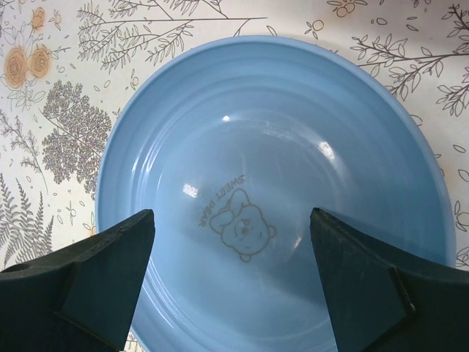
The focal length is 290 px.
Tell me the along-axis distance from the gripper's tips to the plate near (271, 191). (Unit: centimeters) 2.0
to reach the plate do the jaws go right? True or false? true
